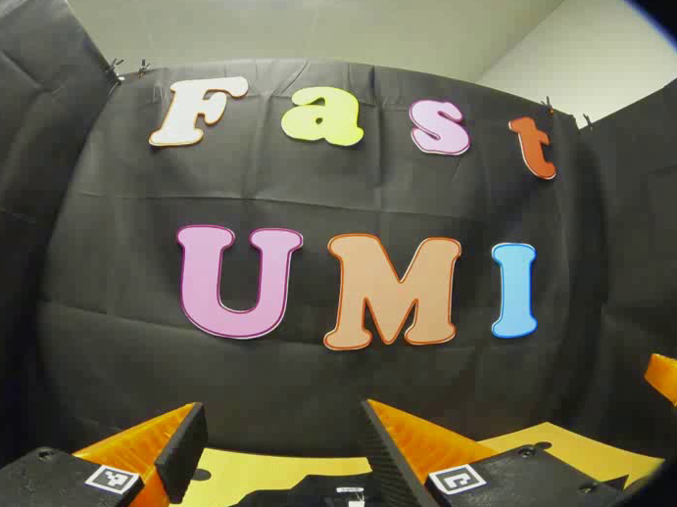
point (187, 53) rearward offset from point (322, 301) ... 93 cm
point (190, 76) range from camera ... 83 cm
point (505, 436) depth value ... 64 cm
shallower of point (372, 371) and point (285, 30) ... point (372, 371)
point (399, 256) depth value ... 72 cm
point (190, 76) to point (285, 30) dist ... 125 cm
